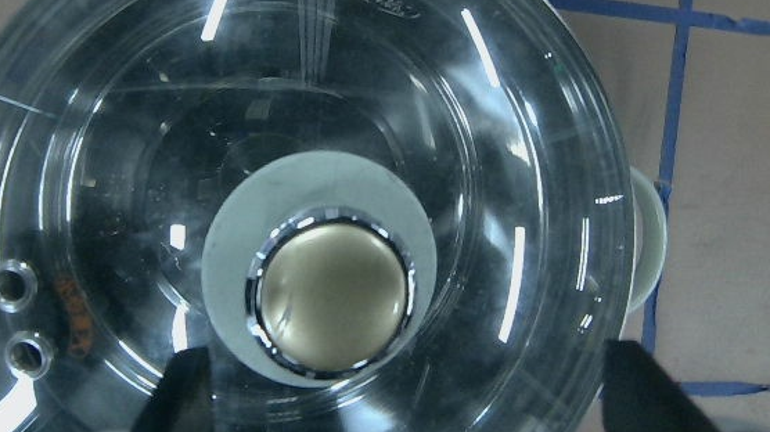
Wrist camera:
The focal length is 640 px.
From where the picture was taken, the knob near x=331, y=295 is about 16 cm away.
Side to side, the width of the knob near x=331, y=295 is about 4 cm.
